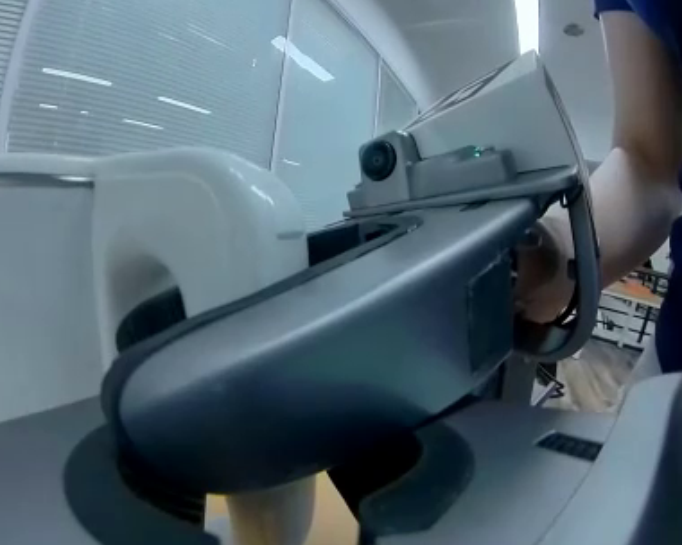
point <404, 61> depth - 2298 millimeters
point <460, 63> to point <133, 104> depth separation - 2335 millimeters
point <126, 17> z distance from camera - 450 millimeters
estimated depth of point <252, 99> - 993 millimeters
